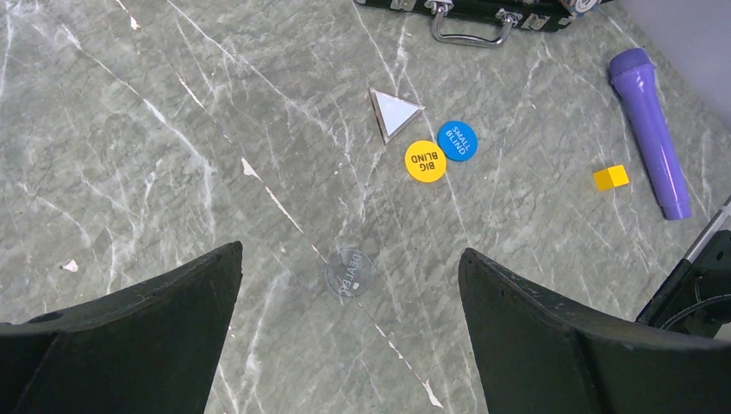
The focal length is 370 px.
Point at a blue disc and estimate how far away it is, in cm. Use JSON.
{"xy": [457, 141], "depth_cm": 44.0}
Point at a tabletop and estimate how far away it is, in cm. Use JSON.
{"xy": [130, 129], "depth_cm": 36.5}
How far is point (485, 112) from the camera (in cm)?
46.5
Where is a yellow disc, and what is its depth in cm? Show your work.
Location: (424, 160)
Edge pixels: (425, 140), (425, 182)
Apparent size = 182 - 140 = 42 px
Real size ≈ 5.0 cm
Depth = focal length × real size / apparent size = 370 × 5.0 / 42 = 44.0 cm
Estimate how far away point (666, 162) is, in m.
0.479
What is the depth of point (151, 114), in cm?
37.3
